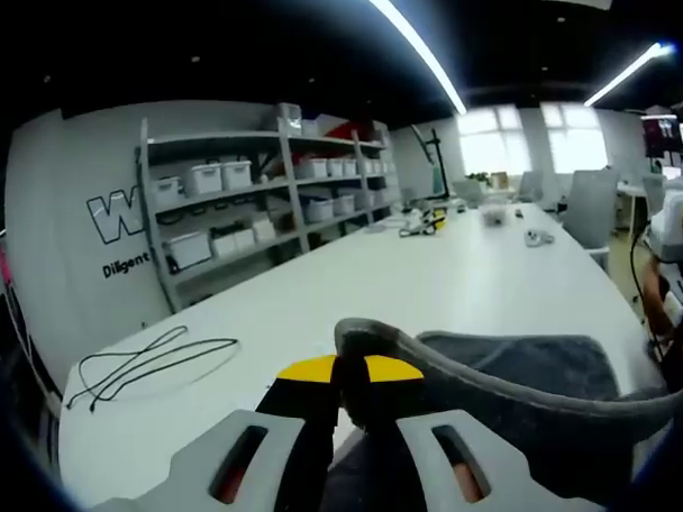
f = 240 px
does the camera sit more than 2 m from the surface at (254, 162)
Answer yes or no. Yes
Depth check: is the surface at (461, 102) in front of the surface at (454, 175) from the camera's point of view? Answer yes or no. Yes
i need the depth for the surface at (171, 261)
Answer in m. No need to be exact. Roughly 2.0 m
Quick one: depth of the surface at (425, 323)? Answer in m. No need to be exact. Roughly 0.4 m
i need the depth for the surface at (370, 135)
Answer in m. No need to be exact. Roughly 4.9 m
